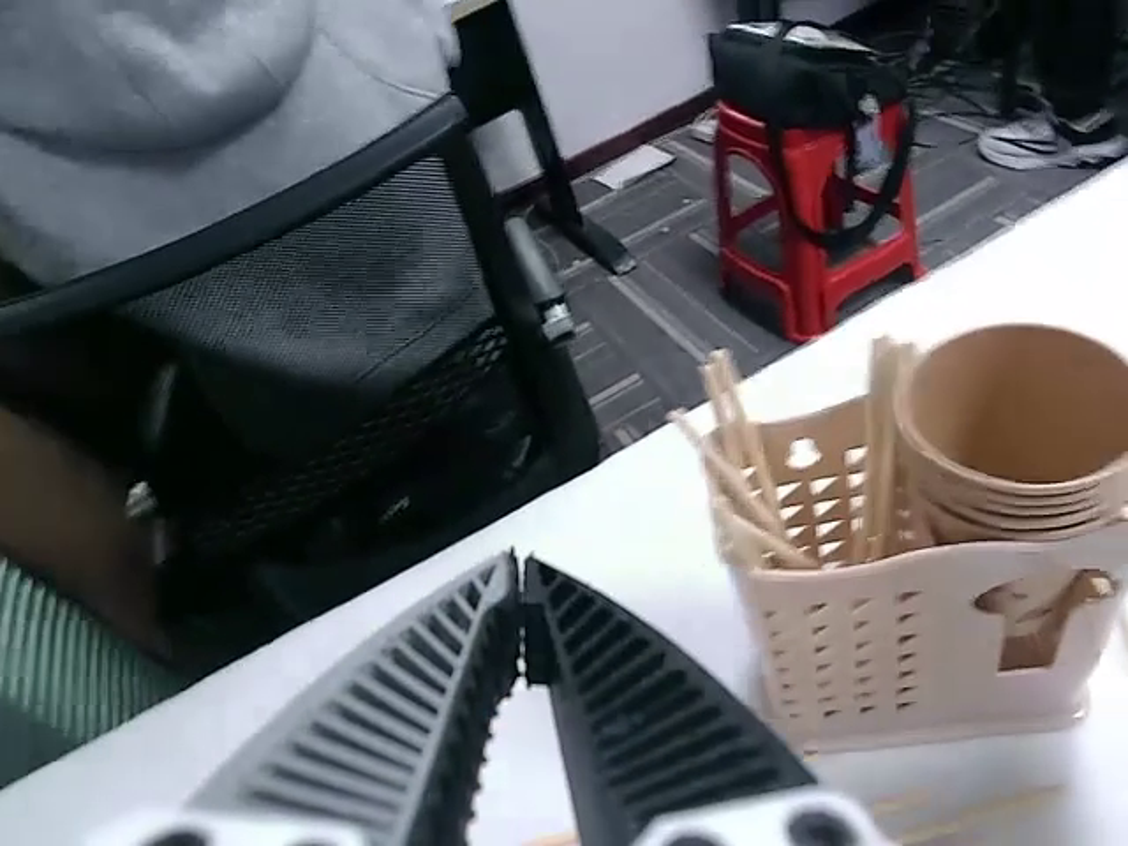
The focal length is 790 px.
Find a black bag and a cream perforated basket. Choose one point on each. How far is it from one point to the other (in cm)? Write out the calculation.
Black bag: at (808, 78), depth ≈ 132.6 cm
Cream perforated basket: at (883, 653), depth ≈ 30.9 cm
Difference across the image ≈ 72.0 cm
Depth difference = 132.6 - 30.9 = 101.7 cm
Distance = sqrt(difference across the image^2 + depth difference^2) = sqrt(72.0^2 + 101.7^2) = 124.6 cm
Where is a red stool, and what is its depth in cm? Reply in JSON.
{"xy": [808, 286], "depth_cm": 151.4}
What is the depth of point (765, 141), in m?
1.422
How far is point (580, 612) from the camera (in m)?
0.118
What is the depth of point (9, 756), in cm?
90.0
